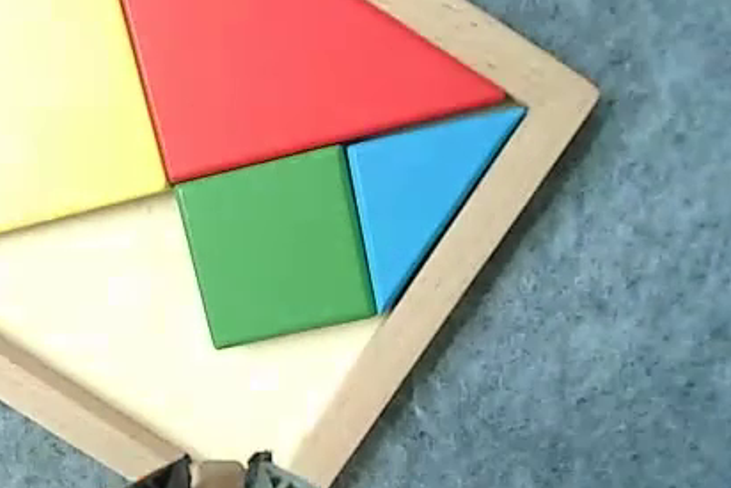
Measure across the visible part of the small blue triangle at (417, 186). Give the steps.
Physical span ≈ 2.4 cm
Edges: (357, 144), (455, 214)
Apparent span = √((455 − 357)² + (214 − 144)²) = 120 px
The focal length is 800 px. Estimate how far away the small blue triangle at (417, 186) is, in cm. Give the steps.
Depth = focal length × physical span ÷ apparent span = 800 × 2.4 ÷ 120 = 16.0 cm
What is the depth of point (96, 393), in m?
0.18
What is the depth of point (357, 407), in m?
0.17
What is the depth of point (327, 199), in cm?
16.0
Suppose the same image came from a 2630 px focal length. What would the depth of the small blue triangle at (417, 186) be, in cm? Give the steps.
Depth = focal length × physical span ÷ apparent span = 2630 × 2.4 ÷ 120 = 52.6 cm
